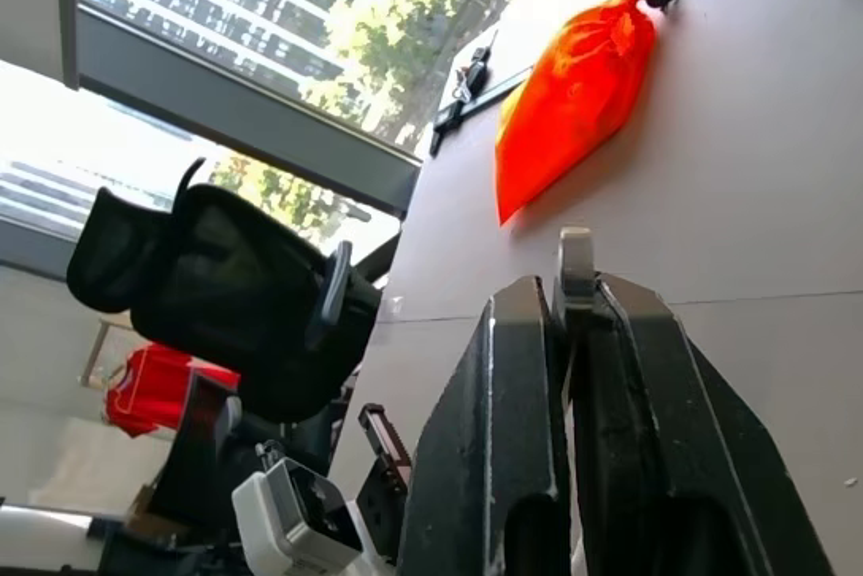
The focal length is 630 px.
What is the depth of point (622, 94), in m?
0.464
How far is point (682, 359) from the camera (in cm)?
7.2
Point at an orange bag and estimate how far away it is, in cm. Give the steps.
Pixel: (576, 99)
Endpoints: (558, 32), (637, 93)
Size in the image = √((637 - 558)² + (93 - 32)²) = 100 px
True size ≈ 7.5 cm
Depth = focal length · true size / size in the image = 630 · 7.5 / 100 = 47.2 cm
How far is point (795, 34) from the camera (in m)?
0.364
